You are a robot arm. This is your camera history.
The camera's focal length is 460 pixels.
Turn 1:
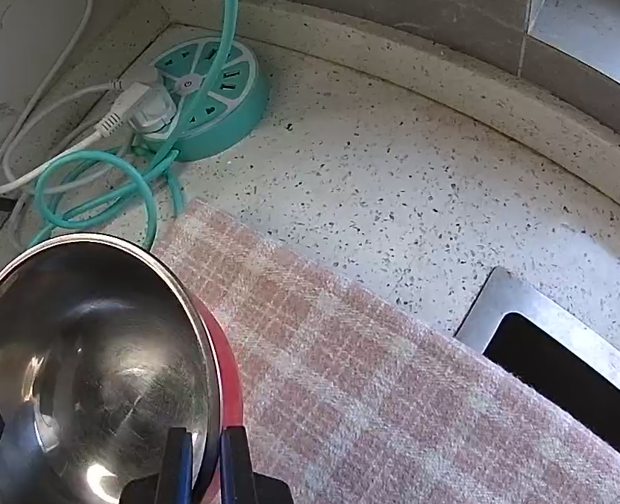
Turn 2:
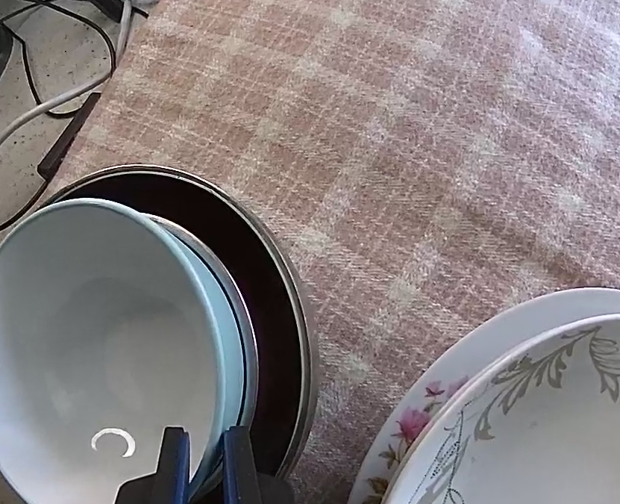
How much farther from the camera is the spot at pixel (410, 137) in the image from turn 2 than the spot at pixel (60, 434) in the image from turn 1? 63 mm
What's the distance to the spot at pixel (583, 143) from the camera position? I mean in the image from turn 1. 261 mm
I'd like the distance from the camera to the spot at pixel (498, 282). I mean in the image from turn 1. 271 mm
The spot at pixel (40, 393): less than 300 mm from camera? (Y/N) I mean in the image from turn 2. Y
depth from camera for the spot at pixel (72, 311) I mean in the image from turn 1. 157 mm
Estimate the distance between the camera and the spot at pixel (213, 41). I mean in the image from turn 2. 244 mm
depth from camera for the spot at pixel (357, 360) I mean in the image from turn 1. 237 mm
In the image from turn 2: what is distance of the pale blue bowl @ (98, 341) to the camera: 155 mm
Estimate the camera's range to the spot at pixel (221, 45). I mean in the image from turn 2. 242 mm
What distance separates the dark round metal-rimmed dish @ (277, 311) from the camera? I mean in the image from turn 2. 140 mm
